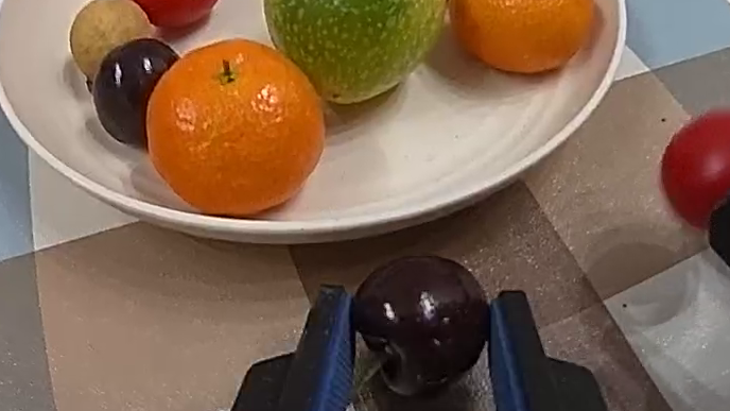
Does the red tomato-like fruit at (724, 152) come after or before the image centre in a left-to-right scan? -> After
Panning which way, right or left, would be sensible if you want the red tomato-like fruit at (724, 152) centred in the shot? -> Right
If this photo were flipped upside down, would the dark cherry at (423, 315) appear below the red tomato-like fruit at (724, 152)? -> No
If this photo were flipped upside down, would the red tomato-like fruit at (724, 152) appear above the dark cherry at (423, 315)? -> No
